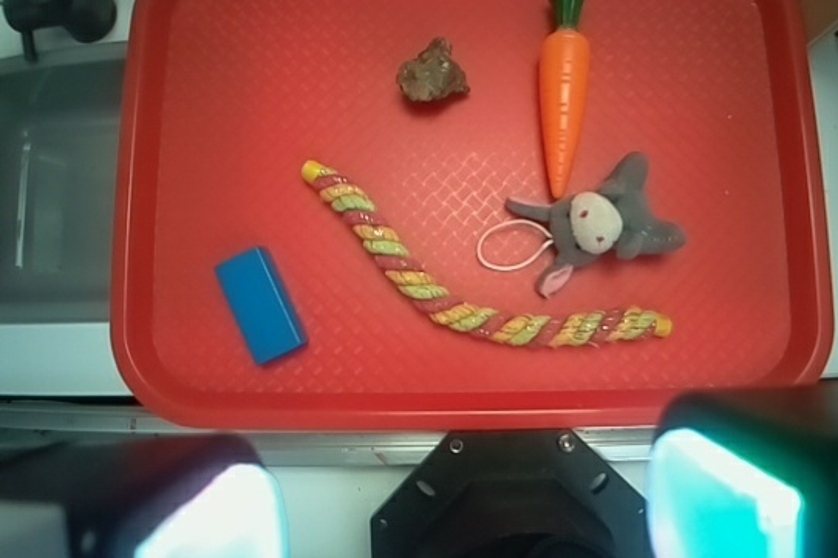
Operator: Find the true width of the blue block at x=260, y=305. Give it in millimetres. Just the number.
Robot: 32
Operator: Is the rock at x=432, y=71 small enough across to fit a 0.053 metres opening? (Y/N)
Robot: Y
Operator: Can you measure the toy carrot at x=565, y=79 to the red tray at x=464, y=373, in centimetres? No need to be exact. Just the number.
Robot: 17
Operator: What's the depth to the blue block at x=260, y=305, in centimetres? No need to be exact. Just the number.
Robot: 28
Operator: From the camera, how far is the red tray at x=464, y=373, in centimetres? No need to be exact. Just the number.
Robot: 29
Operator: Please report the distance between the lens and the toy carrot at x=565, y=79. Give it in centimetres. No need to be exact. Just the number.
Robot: 28
